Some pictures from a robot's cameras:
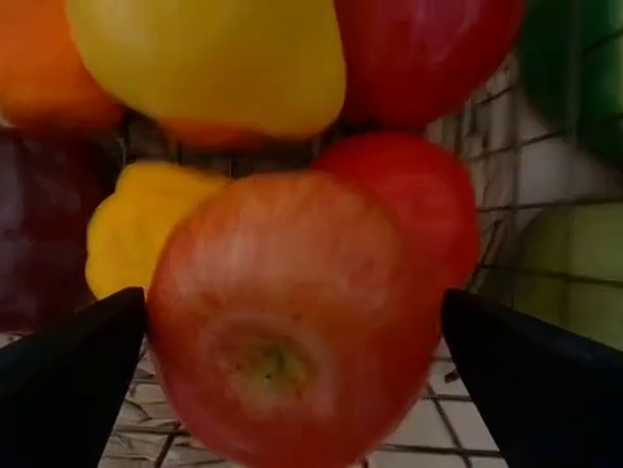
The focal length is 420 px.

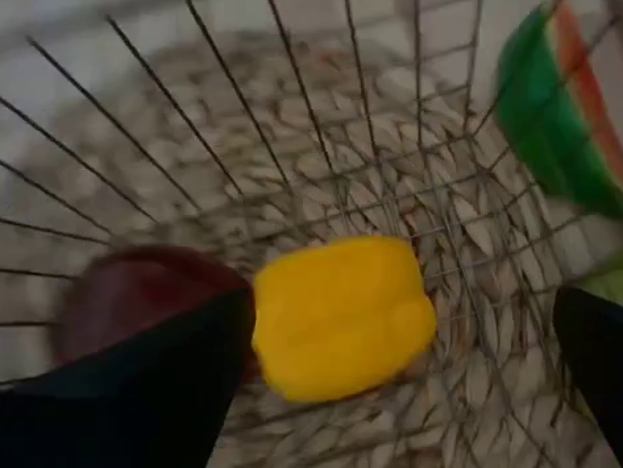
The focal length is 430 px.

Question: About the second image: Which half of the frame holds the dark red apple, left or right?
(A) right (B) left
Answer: (B)

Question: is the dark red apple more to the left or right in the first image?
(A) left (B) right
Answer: (A)

